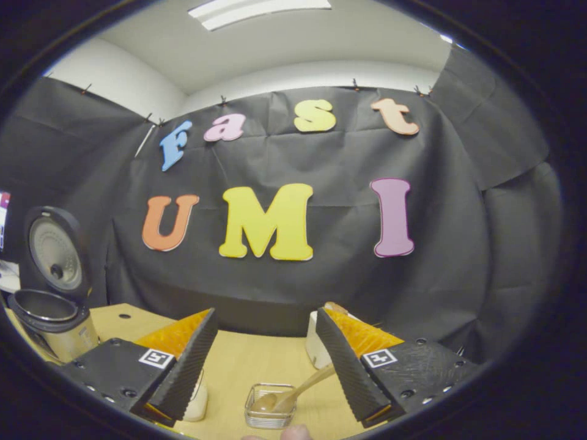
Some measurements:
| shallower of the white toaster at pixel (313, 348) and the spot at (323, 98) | the white toaster at pixel (313, 348) |
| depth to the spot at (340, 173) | 28.7 inches |
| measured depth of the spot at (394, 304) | 22.7 inches |
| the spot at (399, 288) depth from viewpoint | 22.9 inches |
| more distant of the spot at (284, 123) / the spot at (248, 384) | the spot at (284, 123) |
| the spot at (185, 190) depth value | 34.3 inches |
